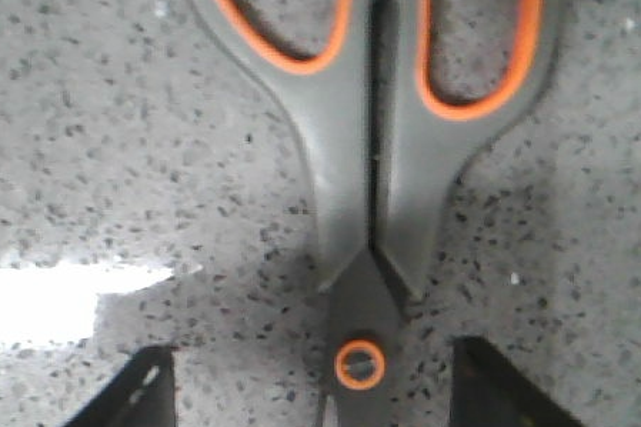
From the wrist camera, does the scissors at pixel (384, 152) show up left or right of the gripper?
Right
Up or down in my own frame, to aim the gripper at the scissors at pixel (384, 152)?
Up
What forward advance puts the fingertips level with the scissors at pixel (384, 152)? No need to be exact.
41 millimetres
